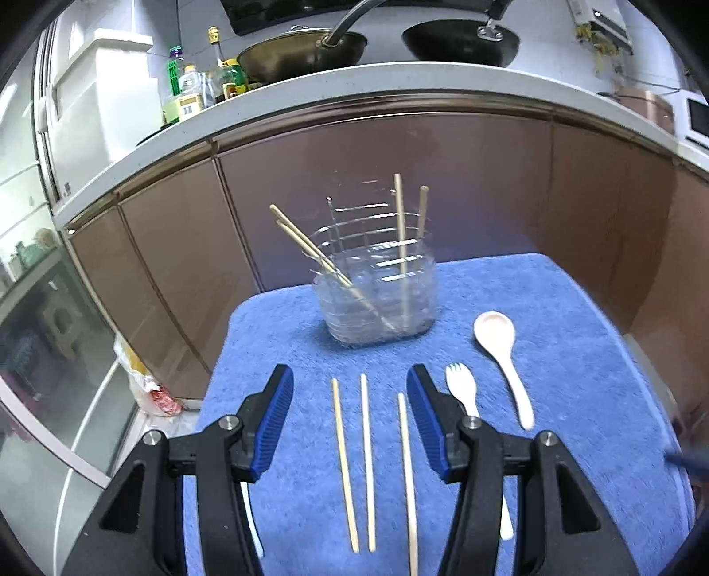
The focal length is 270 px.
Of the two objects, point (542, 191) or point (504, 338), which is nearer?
point (504, 338)

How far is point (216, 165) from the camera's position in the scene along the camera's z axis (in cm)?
35.5

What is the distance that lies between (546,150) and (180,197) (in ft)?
2.094

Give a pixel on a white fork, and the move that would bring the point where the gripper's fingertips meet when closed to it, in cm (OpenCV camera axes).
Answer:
[461, 390], offset (11.5, 6.1, 12.6)

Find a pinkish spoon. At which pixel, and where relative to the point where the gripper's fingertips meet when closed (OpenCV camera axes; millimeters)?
(498, 346), offset (172, 21, 152)

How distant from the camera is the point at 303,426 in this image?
0.863 ft

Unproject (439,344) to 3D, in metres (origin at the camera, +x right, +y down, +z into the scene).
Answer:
(0.109, 0.056, 0.321)

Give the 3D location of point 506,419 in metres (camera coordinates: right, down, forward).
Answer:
(0.156, 0.121, 0.221)

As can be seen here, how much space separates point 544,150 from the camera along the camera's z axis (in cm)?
32.5

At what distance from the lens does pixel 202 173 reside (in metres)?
0.360

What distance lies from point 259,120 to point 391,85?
194 mm

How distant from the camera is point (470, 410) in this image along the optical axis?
234mm

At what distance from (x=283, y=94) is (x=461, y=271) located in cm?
39.2

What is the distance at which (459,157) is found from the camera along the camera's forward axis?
1.154 feet

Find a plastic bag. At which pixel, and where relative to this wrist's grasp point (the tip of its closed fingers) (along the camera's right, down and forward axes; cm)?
[142, 380], offset (-69.3, 23.8, 54.4)

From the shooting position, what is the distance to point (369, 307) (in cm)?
30.3

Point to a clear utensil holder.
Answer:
(377,294)

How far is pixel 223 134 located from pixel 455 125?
346 millimetres

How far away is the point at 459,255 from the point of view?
0.455 meters

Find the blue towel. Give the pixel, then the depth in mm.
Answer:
(566, 377), 233 mm

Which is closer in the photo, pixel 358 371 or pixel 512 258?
pixel 358 371

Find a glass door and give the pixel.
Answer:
(40, 336)

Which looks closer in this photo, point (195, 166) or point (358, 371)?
point (358, 371)
